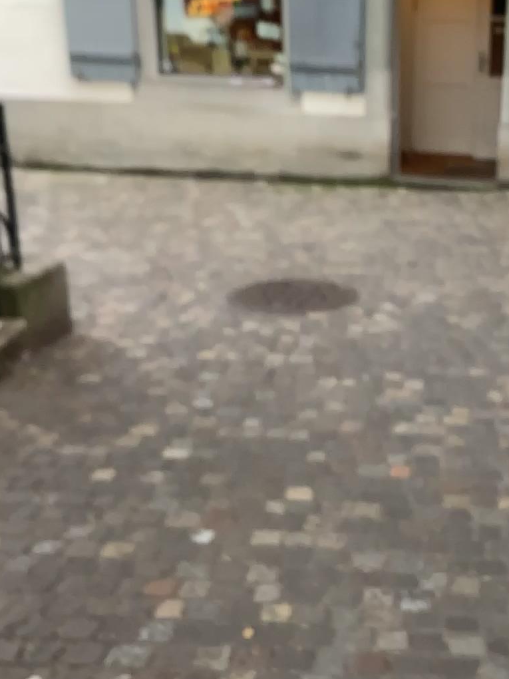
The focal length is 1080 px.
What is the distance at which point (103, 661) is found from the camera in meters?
2.71

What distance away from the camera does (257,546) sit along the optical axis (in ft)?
10.6

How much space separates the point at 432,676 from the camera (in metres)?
2.53

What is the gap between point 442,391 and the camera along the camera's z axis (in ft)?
14.5

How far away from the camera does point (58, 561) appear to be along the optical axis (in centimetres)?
322

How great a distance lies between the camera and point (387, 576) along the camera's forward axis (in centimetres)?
300

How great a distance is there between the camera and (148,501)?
11.7 feet

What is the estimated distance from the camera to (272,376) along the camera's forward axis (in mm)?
4723
